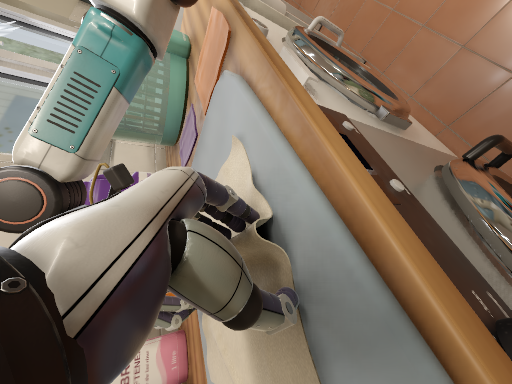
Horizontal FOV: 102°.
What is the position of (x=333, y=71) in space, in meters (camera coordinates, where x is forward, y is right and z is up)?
(0.487, 0.181, 0.282)

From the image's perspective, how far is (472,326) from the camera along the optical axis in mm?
96

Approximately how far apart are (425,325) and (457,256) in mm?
142

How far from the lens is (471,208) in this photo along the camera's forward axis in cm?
26.8

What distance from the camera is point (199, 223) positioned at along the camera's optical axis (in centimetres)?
8.7

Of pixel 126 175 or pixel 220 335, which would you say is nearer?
pixel 126 175

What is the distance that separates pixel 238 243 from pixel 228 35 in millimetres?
315

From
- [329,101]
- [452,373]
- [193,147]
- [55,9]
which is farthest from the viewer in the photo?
[55,9]

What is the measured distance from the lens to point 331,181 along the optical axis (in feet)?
0.492

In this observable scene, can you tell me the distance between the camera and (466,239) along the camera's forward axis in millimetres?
240

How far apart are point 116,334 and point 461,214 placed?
1.449 ft

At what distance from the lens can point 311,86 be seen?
0.433 meters

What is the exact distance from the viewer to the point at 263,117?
0.209m

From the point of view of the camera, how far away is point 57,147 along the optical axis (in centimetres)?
21.7

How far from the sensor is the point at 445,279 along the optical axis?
11.1 cm

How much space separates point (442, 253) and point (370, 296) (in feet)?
0.424

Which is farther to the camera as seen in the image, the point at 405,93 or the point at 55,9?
the point at 55,9

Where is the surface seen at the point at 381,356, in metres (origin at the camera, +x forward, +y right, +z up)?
(0.103, 0.062, -0.081)

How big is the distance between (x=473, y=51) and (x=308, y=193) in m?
1.060

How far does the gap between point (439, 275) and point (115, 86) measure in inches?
12.64

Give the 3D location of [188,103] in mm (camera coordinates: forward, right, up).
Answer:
(561, -182, 238)

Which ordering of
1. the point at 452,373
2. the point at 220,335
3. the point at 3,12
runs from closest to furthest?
1. the point at 452,373
2. the point at 220,335
3. the point at 3,12

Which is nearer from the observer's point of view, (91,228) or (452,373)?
(91,228)
